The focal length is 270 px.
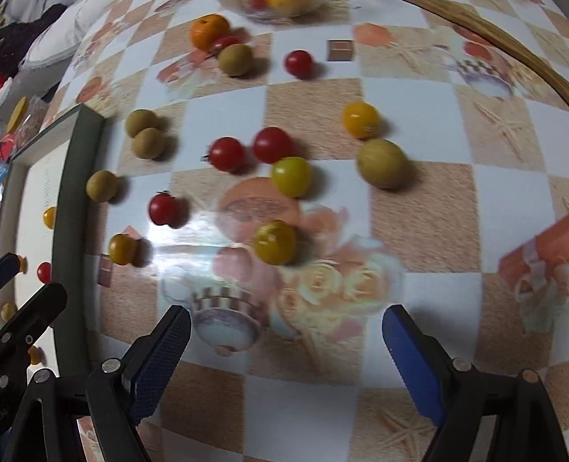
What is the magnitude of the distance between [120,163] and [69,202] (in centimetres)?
5.8

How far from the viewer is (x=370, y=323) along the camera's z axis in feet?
0.43

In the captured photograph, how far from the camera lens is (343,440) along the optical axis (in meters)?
0.12

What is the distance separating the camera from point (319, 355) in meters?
0.13

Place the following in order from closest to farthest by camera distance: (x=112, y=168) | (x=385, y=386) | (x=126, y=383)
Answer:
(x=126, y=383) → (x=385, y=386) → (x=112, y=168)

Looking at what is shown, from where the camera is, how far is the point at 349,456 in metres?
0.12

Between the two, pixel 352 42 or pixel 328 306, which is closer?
pixel 328 306

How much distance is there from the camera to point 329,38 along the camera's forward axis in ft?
0.56

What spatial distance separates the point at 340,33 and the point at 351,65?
4.1 centimetres

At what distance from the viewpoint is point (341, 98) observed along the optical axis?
158 millimetres

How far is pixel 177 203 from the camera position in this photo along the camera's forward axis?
17.2 cm

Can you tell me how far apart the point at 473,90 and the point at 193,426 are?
11.83 inches

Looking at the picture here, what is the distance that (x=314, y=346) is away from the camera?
0.14 meters

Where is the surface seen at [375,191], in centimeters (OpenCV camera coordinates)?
(5.0, -2.2, 14.3)

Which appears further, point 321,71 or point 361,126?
point 321,71

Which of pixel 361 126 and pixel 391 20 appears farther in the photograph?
pixel 391 20

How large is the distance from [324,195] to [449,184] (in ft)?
0.24

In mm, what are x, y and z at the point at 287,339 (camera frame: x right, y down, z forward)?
(2, 59, 140)

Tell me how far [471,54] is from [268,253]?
8.41 inches

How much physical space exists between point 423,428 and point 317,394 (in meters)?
0.07

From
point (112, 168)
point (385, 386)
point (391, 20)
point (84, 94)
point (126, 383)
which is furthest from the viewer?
point (84, 94)

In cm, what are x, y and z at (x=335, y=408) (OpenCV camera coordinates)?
(2.8, 9.8, 12.6)

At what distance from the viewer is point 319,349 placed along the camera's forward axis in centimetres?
13.5
